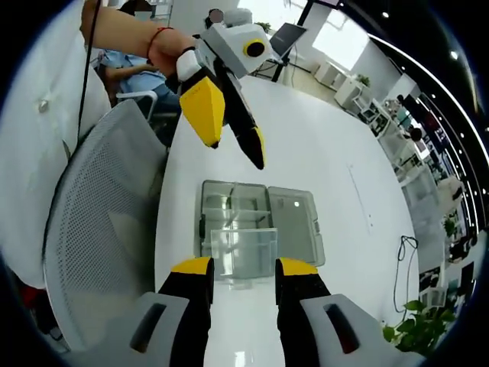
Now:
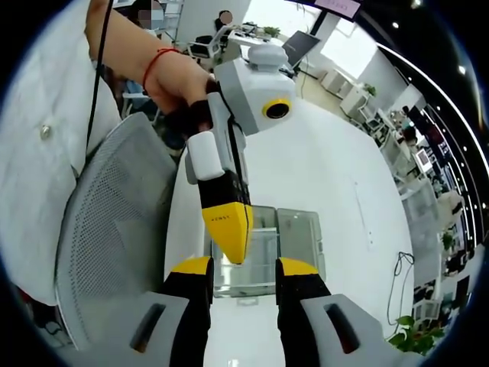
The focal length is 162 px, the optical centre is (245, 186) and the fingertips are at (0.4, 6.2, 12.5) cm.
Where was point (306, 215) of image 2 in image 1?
[299, 195]
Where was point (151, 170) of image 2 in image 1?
[142, 156]
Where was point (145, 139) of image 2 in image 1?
[136, 125]
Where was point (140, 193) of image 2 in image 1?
[131, 177]
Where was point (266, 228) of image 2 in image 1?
[259, 211]
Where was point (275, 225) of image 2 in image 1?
[267, 204]
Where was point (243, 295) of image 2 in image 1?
[238, 278]
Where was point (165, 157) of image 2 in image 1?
[155, 143]
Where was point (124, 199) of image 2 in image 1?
[115, 184]
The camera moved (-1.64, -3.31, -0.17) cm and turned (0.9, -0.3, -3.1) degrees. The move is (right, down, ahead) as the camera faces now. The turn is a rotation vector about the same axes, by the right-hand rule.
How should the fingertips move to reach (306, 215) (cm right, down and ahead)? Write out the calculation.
Same point in image 1: (299, 195)
Lens distortion: too large to triangulate
Estimated depth: about 33.4 cm
Right of the camera: about 13.4 cm
Down from the camera: about 6.4 cm
From the fingertips = (right, down, depth) - fingertips = (13.4, 6.4, 33.4) - (0.4, 6.2, 12.5) = (13.0, 0.2, 20.9) cm
Between the fingers? no
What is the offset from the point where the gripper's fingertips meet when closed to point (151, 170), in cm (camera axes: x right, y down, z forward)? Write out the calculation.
Same point in image 1: (142, 156)
Lens distortion: too large to triangulate
Estimated depth: about 25.4 cm
Right of the camera: about -16.7 cm
Down from the camera: about -3.0 cm
From the fingertips = (right, down, depth) - fingertips = (-16.7, -3.0, 25.4) - (0.4, 6.2, 12.5) = (-17.1, -9.2, 12.9) cm
Between the fingers? no
